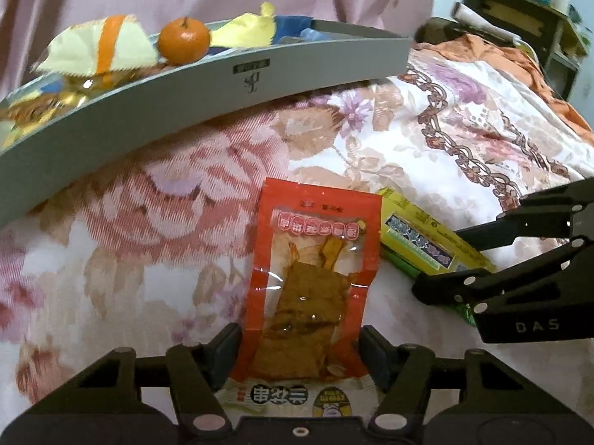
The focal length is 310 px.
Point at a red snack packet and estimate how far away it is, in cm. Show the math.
Position in the image: (316, 249)
Edge pixels: (250, 279), (366, 296)
Span in the image = sqrt((366 - 250)^2 + (296 - 279)^2) = 117 px
Real span ≈ 6.2 cm
Depth = focal length * real span / span in the image = 310 * 6.2 / 117 = 16.4 cm
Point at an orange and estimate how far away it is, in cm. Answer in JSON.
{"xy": [183, 41], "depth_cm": 14.2}
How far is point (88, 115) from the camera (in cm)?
10.0
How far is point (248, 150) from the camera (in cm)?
19.4
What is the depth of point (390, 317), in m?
0.170
